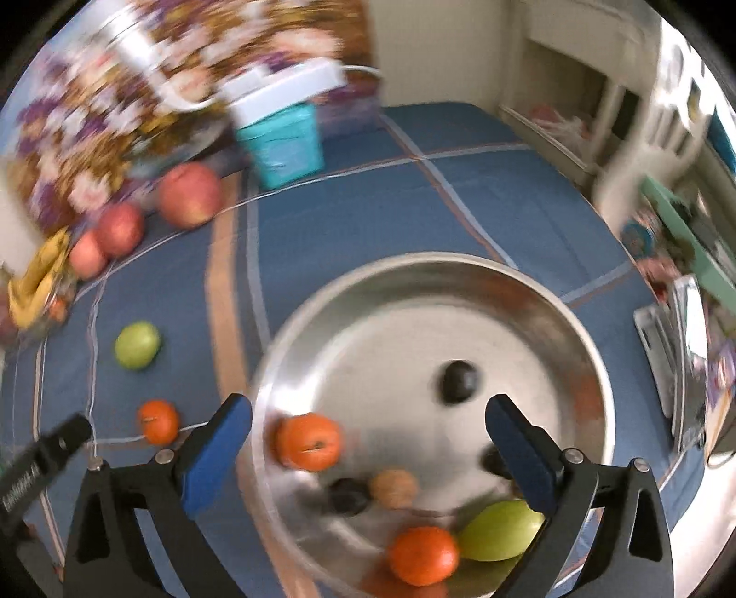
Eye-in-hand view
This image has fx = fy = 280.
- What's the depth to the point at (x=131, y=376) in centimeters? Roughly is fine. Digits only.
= 20
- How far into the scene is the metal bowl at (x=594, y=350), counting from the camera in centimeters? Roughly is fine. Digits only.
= 15
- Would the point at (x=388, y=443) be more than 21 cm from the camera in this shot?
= no
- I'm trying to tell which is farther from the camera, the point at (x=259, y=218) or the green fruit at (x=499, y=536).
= point at (x=259, y=218)
